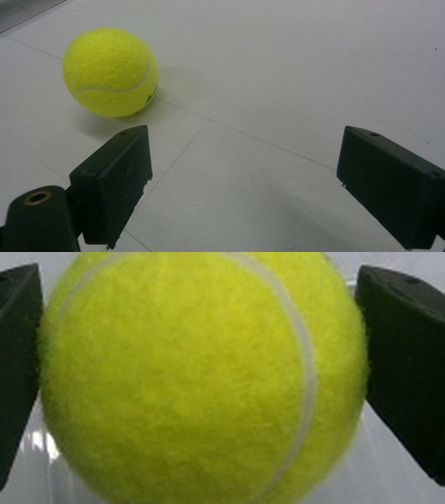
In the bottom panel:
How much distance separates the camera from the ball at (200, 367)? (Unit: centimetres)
About 8 centimetres
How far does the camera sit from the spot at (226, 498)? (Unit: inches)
About 4 inches
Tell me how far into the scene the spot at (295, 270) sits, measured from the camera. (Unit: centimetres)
About 9 centimetres
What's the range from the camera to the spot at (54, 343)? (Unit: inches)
About 4 inches
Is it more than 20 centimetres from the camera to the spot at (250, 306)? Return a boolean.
False
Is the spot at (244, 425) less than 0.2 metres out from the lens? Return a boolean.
True
